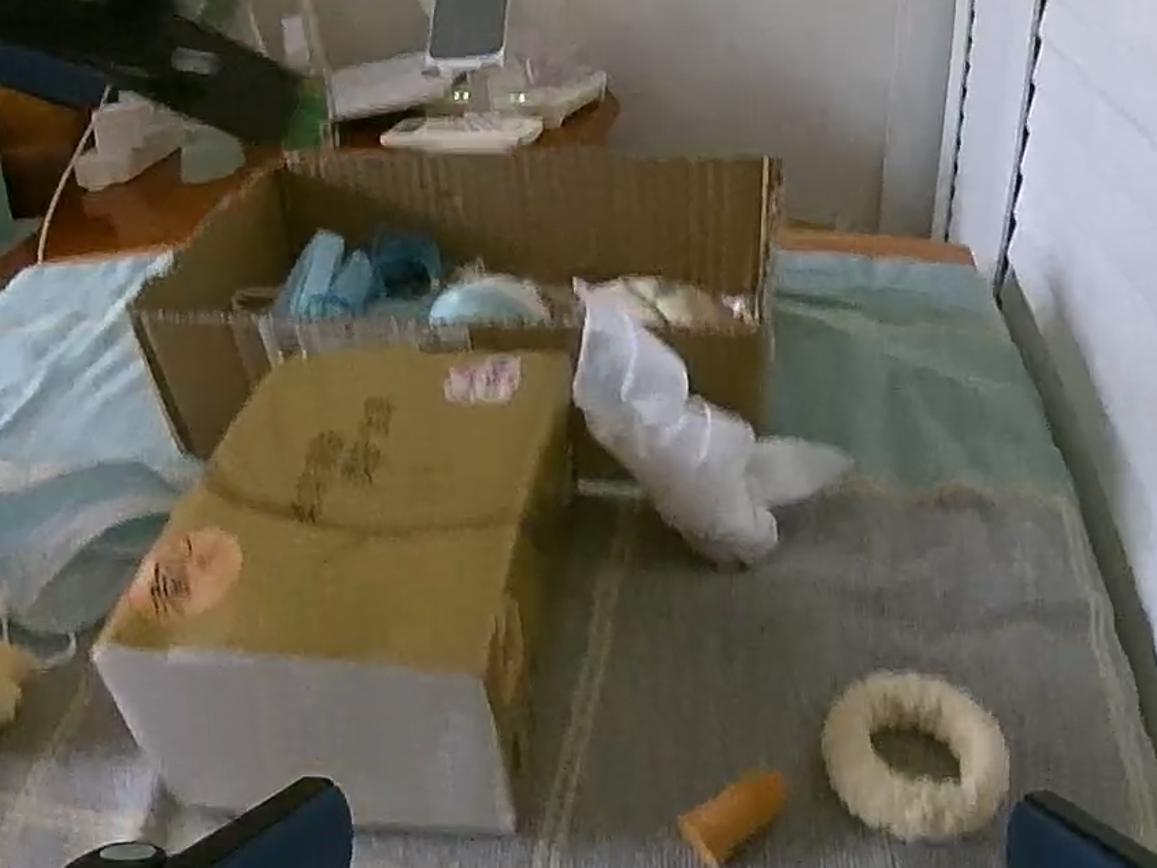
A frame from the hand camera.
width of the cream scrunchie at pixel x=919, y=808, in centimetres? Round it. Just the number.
4
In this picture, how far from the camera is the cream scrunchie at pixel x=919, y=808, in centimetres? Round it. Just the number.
22
